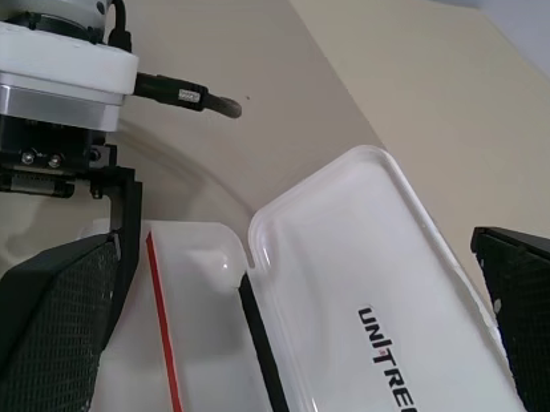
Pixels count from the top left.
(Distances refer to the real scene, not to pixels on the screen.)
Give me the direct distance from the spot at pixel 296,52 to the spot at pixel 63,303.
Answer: Roughly 473mm in a straight line.
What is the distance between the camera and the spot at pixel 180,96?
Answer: 246mm, roughly.
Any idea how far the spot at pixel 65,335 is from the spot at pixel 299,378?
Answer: roughly 185mm
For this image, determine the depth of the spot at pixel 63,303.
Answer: About 74mm.
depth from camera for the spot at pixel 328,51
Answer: Estimated at 545mm.
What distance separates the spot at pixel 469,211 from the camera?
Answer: I'd say 414mm.
